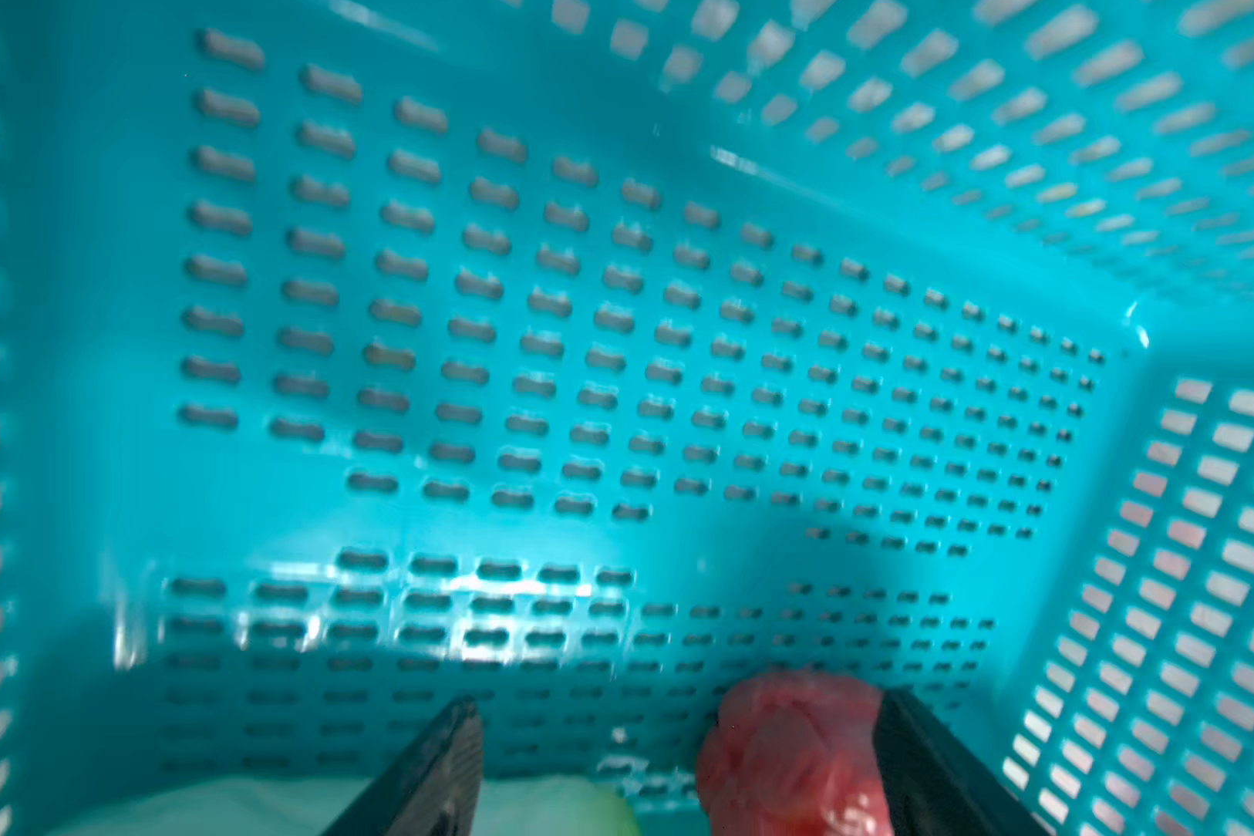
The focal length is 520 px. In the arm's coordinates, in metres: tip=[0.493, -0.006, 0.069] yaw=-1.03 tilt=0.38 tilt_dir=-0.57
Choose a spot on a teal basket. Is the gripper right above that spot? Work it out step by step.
Teal basket: at (601, 310)
Going straight down, the gripper lands at: (608, 560)
Gap right in the image: about 0.000 m
Gap up in the image: about 0.062 m
Image right, in the arm's axes = (cos(yaw), sin(yaw)) = (cos(-1.03), sin(-1.03)) = (0.515, -0.857)
Image up, in the arm's axes = (-sin(yaw), cos(yaw)) = (0.857, 0.515)
Move = gap right * image right + gap up * image up = 0.000 * (0.515, -0.857) + 0.062 * (0.857, 0.515) = (0.053, 0.032) m
Goal = tip + move = (0.493, -0.006) + (0.053, 0.032) = (0.546, 0.026) m
Distance to move = sqrt(0.053^2 + 0.032^2) = 0.062 m
Lined up (within 0.02 m)? 0.062 >= 0.02, so no
